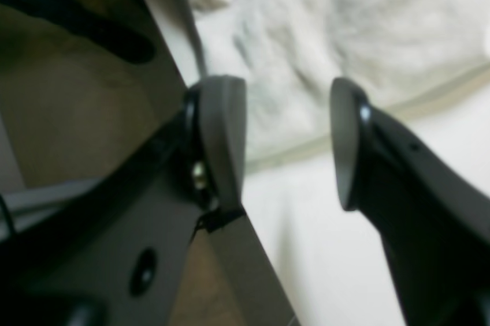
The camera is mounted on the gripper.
I'd like to know the width of the dark shoe near x=115, y=37. I need it in millimeters.
94

Find the depth of the dark shoe near x=115, y=37. I need it in millimeters.
987

